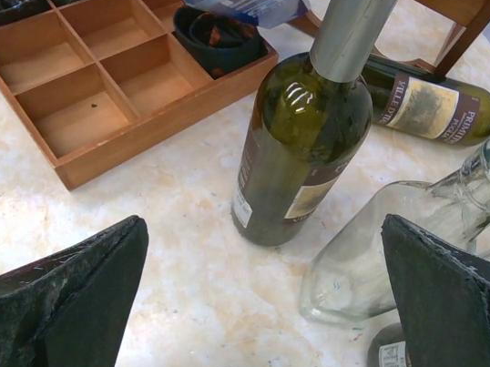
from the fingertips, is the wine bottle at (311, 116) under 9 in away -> Yep
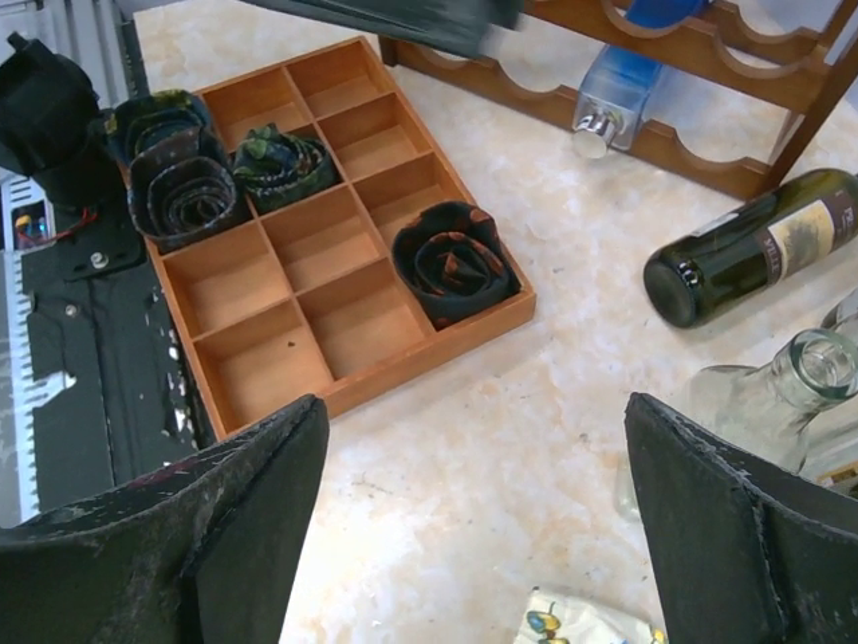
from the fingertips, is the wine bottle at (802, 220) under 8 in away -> Nope
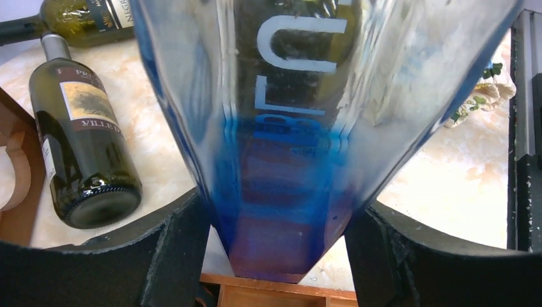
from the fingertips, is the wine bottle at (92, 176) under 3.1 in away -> Nope
